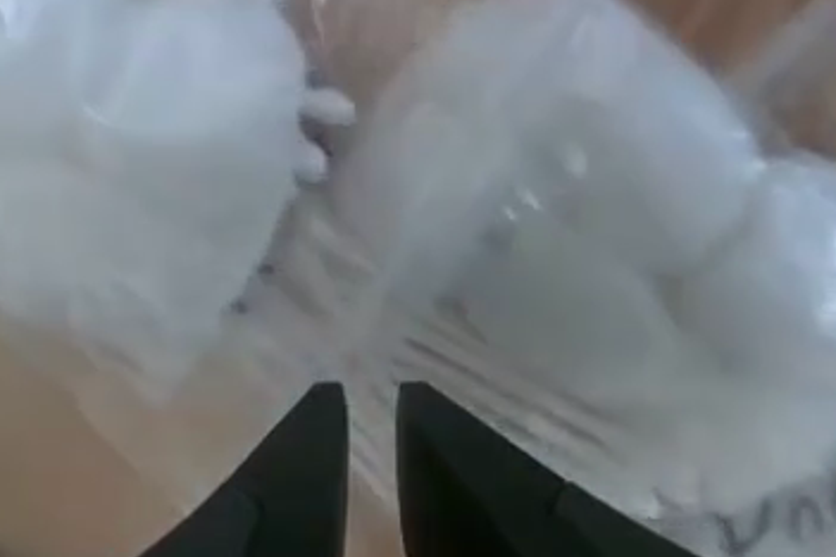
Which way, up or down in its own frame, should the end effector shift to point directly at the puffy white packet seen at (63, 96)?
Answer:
up
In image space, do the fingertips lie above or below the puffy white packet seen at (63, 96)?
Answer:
below
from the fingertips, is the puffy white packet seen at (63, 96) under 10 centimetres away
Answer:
yes
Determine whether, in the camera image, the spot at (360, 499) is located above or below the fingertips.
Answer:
below
